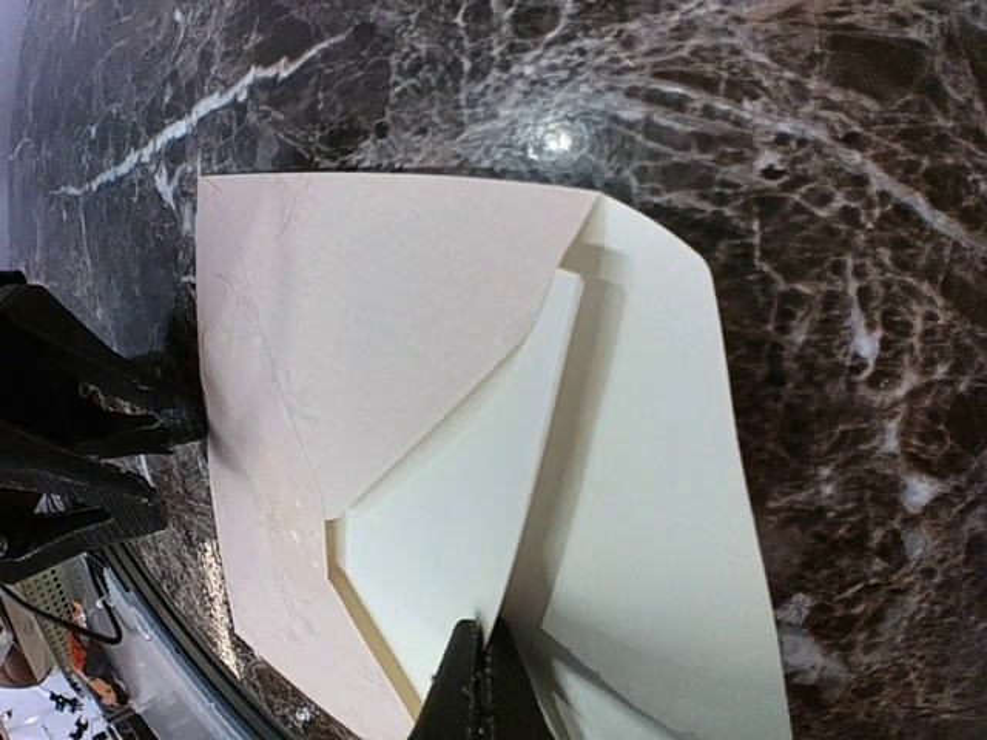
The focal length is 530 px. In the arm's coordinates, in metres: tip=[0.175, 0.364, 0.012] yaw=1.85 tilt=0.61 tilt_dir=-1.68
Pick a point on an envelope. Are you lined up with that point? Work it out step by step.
Envelope: pixel (370, 310)
Going straight down, the gripper lands at: (486, 634)
Gap right in the image ≈ -0.023 m
Gap up in the image ≈ 0.062 m
Image right, in the arm's axes = (cos(yaw), sin(yaw)) = (cos(1.85), sin(1.85)) = (-0.276, 0.961)
Image up, in the arm's axes = (-sin(yaw), cos(yaw)) = (-0.961, -0.276)
Move = gap right × image right + gap up × image up = -0.023 × (-0.276, 0.961) + 0.062 × (-0.961, -0.276) = (-0.053, -0.039) m
Goal = tip + move = (0.175, 0.364) + (-0.053, -0.039) = (0.122, 0.325) m
Length of the move = √((-0.053)² + (-0.039)²) = 0.066 m
Lined up (within 0.02 m)? 0.066 ≥ 0.02, so no
